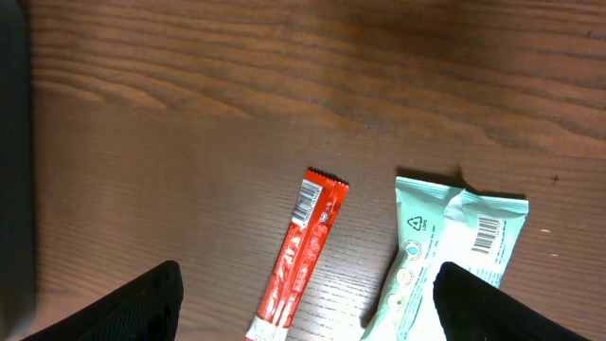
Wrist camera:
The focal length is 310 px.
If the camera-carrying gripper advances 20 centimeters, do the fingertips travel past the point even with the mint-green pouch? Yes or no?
yes
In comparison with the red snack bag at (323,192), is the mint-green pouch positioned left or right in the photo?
right
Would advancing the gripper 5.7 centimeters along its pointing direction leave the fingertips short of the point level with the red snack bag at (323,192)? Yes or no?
yes
